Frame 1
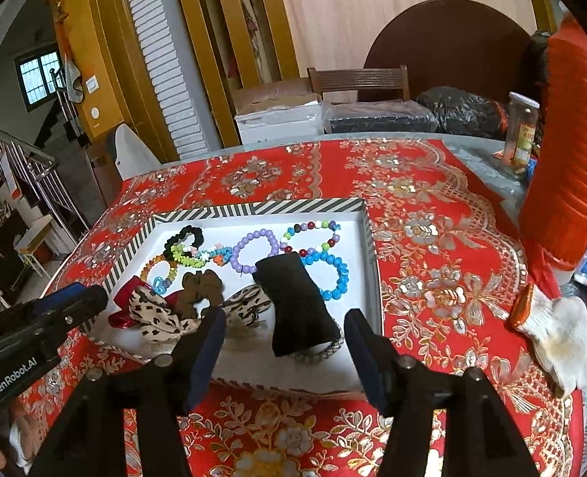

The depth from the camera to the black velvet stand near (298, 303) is 19 centimetres.
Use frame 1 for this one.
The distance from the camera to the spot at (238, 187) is 45 centimetres.
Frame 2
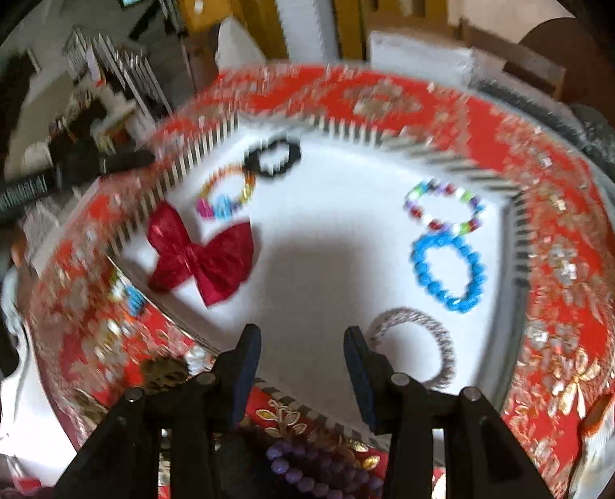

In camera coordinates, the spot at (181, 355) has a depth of 16 centimetres.
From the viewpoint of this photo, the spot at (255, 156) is 25 centimetres away.
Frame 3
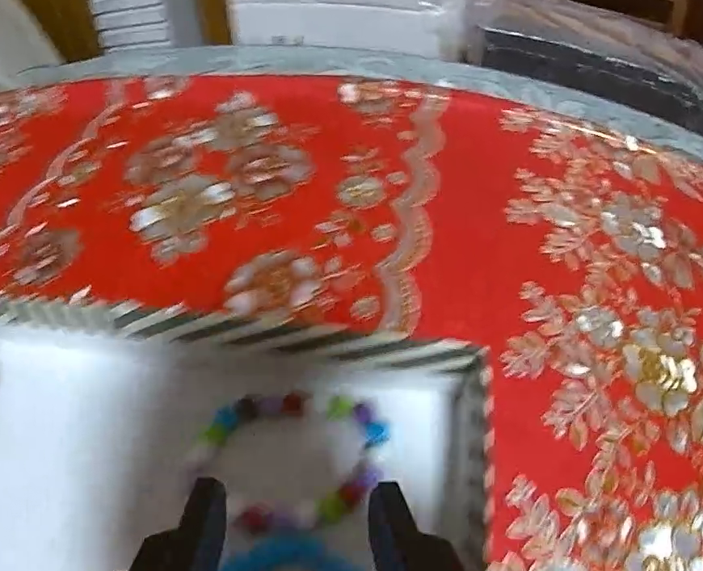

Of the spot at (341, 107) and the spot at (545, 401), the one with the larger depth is the spot at (341, 107).
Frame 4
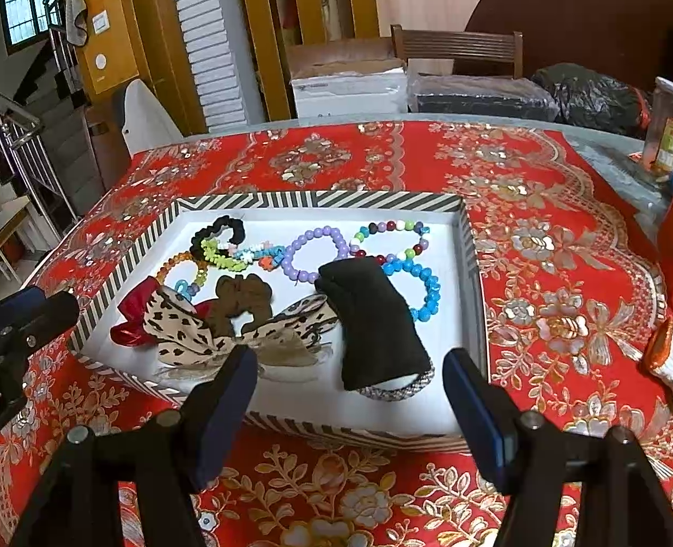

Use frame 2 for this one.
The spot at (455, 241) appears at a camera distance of 17 centimetres.
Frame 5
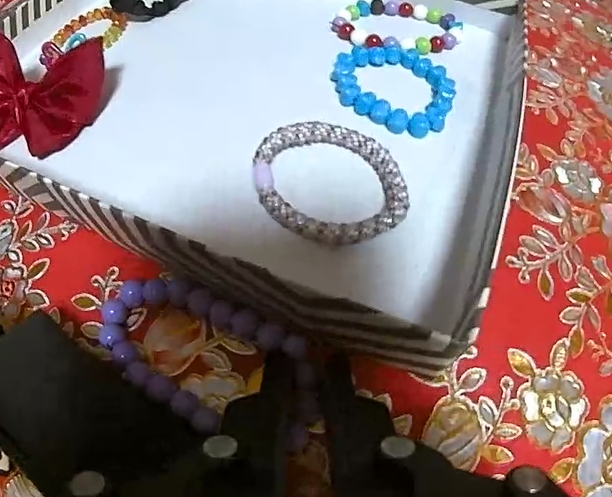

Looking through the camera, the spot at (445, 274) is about 14 centimetres away.
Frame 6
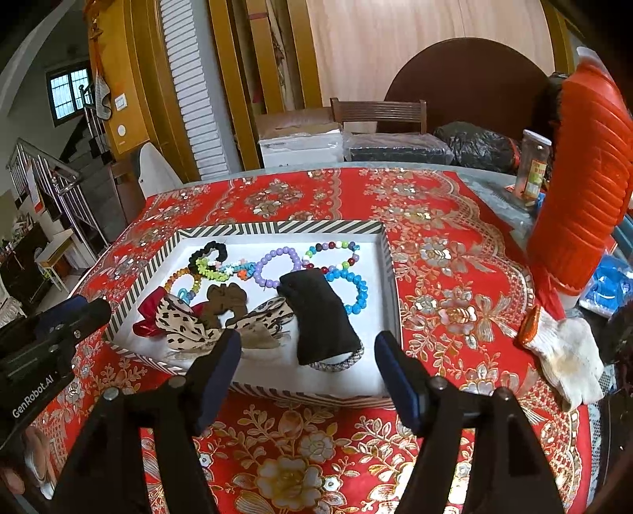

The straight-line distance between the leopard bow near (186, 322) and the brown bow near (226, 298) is 6 centimetres.
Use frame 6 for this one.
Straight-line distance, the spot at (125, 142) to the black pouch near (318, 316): 145 centimetres.
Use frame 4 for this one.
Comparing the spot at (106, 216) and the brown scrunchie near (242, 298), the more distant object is the spot at (106, 216).
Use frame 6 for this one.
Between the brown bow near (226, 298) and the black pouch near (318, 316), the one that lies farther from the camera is the brown bow.
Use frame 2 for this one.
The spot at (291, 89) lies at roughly 38 centimetres from the camera.
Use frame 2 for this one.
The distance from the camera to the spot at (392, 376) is 7 centimetres.
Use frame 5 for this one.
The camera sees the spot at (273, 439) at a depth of 8 centimetres.
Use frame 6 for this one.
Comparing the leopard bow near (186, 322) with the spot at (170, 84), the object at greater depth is the spot at (170, 84).
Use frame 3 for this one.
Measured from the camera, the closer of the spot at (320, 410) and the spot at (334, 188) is the spot at (320, 410).
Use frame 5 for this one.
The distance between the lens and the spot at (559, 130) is 18 centimetres.
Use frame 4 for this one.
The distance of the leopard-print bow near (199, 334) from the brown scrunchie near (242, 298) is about 5 centimetres.
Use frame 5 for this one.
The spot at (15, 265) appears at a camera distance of 16 centimetres.
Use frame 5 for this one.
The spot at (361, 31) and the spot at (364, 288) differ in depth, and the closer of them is the spot at (364, 288).
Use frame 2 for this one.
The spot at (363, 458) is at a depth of 11 centimetres.
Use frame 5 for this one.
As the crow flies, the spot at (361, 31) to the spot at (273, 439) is 22 centimetres.
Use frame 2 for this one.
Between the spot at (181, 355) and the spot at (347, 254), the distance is 15 centimetres.
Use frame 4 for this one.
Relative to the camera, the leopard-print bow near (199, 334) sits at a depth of 21 centimetres.
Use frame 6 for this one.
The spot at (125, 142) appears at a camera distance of 92 centimetres.
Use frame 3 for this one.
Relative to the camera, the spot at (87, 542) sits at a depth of 15 centimetres.
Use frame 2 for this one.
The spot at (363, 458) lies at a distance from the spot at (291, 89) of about 50 centimetres.
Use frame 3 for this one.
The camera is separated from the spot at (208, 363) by 20 centimetres.
